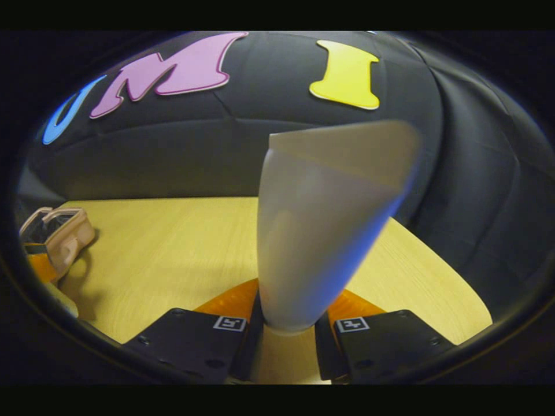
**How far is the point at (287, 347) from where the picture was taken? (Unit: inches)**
4.3 in

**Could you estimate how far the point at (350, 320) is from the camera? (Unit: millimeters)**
67 mm

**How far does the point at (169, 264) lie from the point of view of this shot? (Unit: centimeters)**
21.2 cm

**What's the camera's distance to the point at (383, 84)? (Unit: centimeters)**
28.2 cm

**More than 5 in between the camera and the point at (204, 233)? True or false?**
true

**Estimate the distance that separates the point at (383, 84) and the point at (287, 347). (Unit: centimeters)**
54.1 cm

